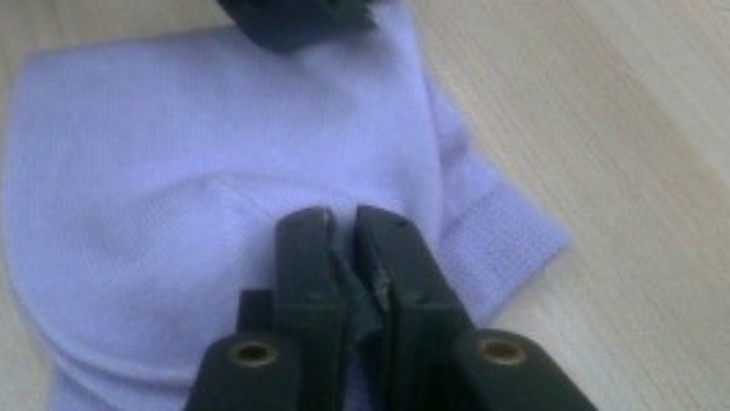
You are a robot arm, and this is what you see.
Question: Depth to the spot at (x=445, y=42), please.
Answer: The spot at (x=445, y=42) has a depth from the camera of 14.6 centimetres.

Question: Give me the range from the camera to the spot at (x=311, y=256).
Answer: The camera sees the spot at (x=311, y=256) at a depth of 8.1 centimetres.

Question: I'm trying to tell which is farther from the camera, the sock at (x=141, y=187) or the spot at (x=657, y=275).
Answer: Depth comparison of the sock at (x=141, y=187) and the spot at (x=657, y=275): the farther is the spot at (x=657, y=275).

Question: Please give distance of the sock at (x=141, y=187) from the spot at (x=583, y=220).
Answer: The real-world distance between the sock at (x=141, y=187) and the spot at (x=583, y=220) is approximately 9.1 centimetres.

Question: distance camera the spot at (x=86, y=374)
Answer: From the lens, the spot at (x=86, y=374) is about 9.4 centimetres away.

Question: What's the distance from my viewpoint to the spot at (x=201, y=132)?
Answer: Along the camera's viewing axis, the spot at (x=201, y=132) is 11.1 centimetres out.

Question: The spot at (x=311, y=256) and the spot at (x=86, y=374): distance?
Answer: Measured point to point, the spot at (x=311, y=256) and the spot at (x=86, y=374) are 4.6 centimetres apart.

